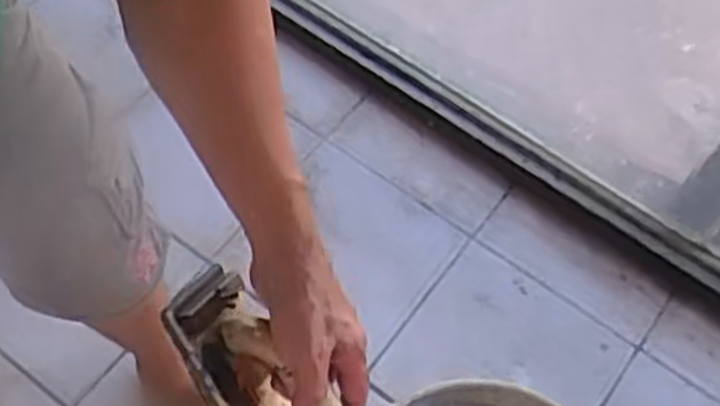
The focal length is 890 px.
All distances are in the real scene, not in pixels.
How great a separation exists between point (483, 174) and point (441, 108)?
0.159m

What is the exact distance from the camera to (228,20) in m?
0.528

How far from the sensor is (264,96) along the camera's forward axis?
0.572 metres

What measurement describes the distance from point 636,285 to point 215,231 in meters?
0.716

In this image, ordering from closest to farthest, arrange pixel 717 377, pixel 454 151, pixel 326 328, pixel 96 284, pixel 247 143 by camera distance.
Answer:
1. pixel 247 143
2. pixel 326 328
3. pixel 96 284
4. pixel 717 377
5. pixel 454 151

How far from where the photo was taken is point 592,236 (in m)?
1.578

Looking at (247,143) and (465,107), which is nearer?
(247,143)

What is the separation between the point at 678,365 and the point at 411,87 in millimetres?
661

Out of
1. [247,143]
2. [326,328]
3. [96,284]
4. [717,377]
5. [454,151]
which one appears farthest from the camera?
[454,151]

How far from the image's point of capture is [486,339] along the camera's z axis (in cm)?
142.5

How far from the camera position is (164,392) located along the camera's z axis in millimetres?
1289

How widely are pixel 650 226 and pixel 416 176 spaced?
0.409 m

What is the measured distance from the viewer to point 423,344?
1.415m

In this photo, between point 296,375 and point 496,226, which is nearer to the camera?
point 296,375

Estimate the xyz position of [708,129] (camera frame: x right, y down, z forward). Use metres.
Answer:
(0.947, -0.200, 2.493)

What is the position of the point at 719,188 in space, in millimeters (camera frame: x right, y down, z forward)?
(550, -22, 1405)

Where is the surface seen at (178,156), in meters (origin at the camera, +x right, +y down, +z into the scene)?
(-0.298, -0.076, 1.447)

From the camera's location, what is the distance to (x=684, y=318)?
151.1cm

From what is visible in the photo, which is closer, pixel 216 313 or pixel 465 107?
pixel 216 313

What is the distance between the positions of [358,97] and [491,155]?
0.885 ft

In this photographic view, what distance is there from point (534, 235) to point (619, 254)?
0.147 m

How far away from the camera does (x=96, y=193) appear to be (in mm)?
757

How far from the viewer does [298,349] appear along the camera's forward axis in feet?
2.056
